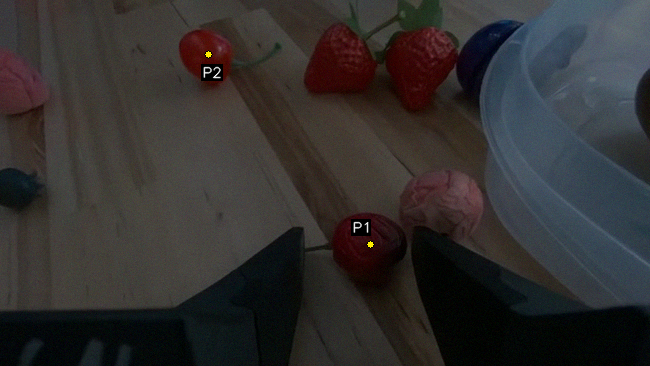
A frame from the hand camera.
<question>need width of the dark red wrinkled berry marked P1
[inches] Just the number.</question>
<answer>0.8</answer>
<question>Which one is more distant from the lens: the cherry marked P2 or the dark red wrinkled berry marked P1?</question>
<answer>cherry</answer>
